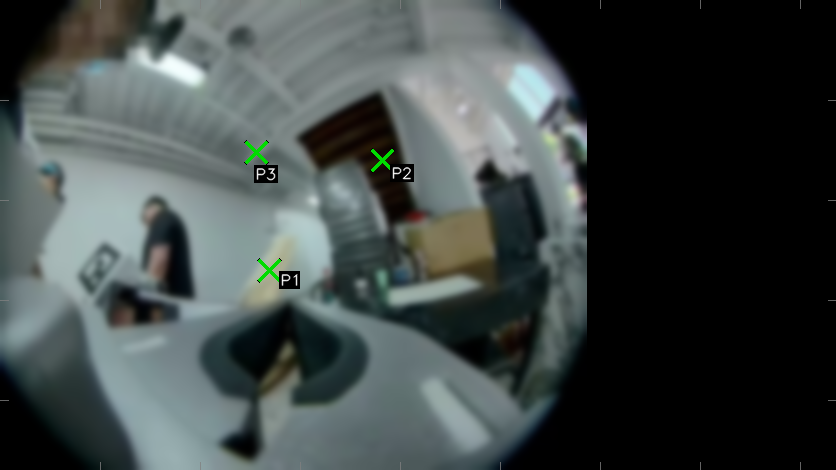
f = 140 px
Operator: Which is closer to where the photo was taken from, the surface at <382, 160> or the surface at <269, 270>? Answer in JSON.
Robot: {"value": "surface at <269, 270>"}
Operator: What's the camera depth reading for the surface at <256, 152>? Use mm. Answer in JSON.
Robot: {"value_mm": 1662}
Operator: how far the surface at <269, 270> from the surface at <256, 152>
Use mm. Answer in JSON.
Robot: {"value_mm": 1911}
